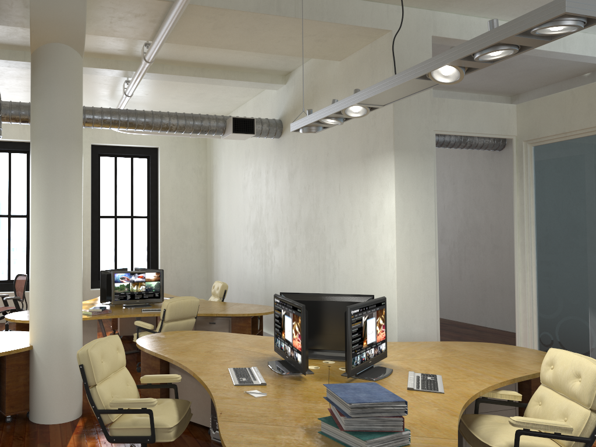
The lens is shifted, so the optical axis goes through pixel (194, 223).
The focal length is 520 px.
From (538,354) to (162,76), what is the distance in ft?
19.7

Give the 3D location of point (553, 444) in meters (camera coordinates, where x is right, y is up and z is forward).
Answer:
(2.21, -1.36, 3.18)

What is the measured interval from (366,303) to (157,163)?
29.3 ft

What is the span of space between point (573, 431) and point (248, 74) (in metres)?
6.47

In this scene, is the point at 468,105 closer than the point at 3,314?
Yes

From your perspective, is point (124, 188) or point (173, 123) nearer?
point (173, 123)

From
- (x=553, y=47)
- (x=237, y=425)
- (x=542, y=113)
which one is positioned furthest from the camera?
(x=553, y=47)

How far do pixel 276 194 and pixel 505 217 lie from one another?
185 inches

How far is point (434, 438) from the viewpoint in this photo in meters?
2.67

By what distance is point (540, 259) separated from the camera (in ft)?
20.0

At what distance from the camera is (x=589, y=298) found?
557 cm

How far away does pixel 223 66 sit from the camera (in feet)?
26.1

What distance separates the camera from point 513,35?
2832mm

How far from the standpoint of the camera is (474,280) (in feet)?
34.7

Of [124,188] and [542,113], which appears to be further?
[124,188]

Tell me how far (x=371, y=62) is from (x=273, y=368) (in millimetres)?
4053

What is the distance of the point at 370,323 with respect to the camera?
13.1 ft

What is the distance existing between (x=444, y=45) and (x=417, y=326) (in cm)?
397

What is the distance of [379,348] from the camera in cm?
413

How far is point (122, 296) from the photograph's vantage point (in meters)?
7.84

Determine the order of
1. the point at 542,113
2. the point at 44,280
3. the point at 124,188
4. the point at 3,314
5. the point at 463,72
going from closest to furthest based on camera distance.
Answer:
the point at 463,72
the point at 44,280
the point at 542,113
the point at 3,314
the point at 124,188

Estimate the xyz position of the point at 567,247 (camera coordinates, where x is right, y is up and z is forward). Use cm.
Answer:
(419, -27, 581)

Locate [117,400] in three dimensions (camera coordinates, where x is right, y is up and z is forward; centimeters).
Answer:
(-53, -121, 355)
